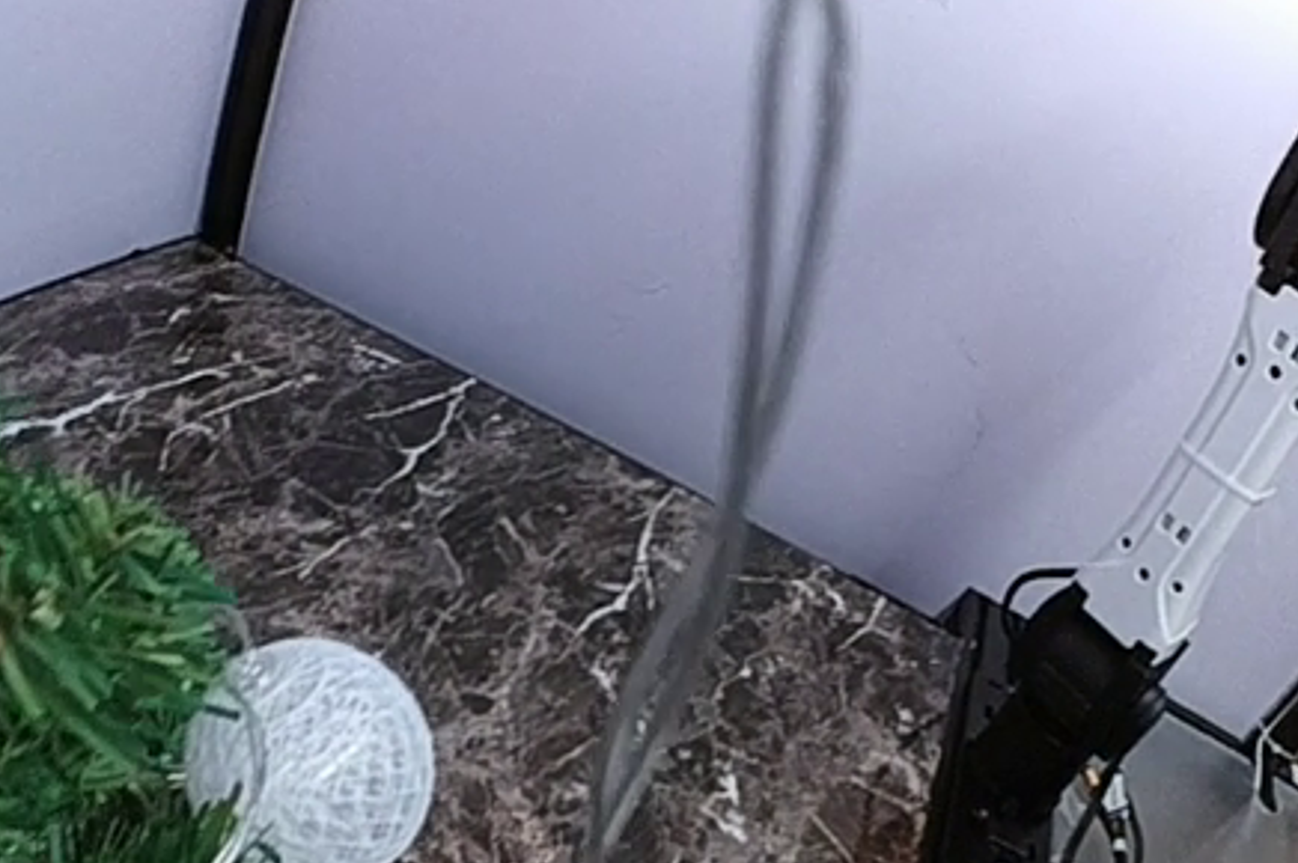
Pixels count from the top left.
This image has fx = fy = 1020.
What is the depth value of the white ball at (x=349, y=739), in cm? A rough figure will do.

17 cm

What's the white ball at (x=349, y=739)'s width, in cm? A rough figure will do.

5 cm

